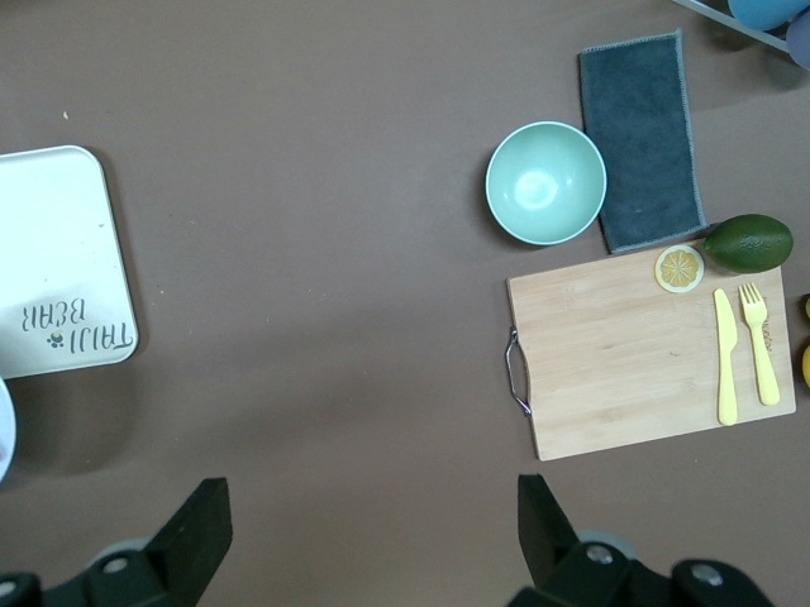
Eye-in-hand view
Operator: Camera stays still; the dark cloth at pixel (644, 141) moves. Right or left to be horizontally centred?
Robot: Left.
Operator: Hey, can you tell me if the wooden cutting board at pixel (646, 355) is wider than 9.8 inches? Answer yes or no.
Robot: Yes.
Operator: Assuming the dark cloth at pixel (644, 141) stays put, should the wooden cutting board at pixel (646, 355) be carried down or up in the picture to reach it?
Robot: Up.
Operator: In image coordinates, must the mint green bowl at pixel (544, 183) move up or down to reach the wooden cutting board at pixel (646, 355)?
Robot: Down.
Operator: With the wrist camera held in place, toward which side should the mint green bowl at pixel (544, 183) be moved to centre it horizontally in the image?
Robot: Left.
